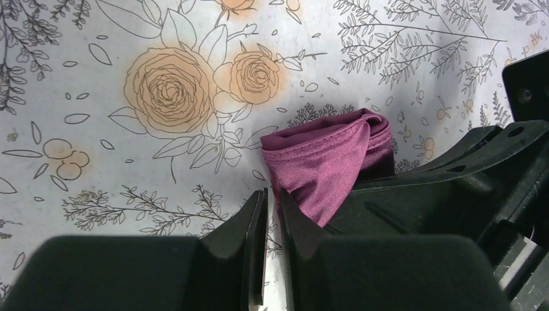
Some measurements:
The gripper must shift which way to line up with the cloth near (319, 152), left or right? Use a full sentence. To center on the cloth near (319, 152), the arm must translate right.
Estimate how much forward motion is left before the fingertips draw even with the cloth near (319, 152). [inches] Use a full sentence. To be level with the cloth near (319, 152), the gripper must still advance 0.3in.
